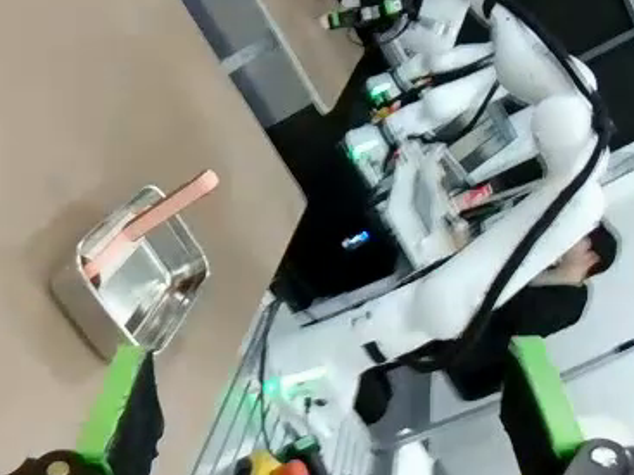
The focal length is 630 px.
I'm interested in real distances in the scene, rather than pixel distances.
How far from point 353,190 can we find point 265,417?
1.259 m

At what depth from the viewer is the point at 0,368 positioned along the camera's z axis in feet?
1.506

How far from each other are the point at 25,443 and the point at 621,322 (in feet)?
10.652

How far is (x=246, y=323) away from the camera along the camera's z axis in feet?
2.699

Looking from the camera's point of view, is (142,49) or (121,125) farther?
(142,49)

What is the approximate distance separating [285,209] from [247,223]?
0.521ft

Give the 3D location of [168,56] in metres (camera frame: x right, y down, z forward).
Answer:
(-0.233, -0.280, 0.930)

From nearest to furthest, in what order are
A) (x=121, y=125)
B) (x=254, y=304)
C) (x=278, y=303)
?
1. (x=121, y=125)
2. (x=254, y=304)
3. (x=278, y=303)

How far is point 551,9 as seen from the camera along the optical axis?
3.721 metres

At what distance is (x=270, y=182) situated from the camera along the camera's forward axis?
1.074 m

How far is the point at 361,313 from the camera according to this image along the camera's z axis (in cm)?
106.7

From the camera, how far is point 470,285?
922mm

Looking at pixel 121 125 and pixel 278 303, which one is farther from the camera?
pixel 278 303

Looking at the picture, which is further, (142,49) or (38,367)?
(142,49)

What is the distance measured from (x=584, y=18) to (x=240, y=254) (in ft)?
12.136

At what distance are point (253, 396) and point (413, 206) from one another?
4.650ft

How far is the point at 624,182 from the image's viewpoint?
399.9 cm

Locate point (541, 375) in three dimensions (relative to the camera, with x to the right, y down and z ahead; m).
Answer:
(0.047, 0.029, 0.124)

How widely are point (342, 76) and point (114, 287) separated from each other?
1.742m

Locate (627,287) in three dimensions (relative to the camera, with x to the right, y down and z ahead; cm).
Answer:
(174.9, 31.0, 324.3)

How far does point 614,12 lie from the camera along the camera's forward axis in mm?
3648

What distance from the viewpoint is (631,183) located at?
155.78 inches

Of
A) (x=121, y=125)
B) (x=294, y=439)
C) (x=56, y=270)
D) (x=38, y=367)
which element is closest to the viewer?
(x=38, y=367)
